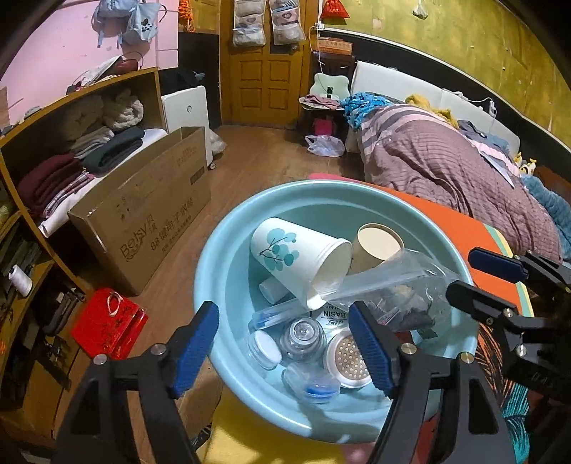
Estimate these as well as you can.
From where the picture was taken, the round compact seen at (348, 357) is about 183 millimetres away.
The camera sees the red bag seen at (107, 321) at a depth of 605 millimetres.
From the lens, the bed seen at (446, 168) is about 551 millimetres away.
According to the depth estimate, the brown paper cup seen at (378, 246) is 203 millimetres from the camera.
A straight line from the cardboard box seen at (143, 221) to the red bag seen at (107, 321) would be 425 millimetres long.
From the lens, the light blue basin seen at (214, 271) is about 175 millimetres away.
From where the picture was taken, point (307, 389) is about 156 millimetres away.
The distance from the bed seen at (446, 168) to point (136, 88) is 1383 millimetres.
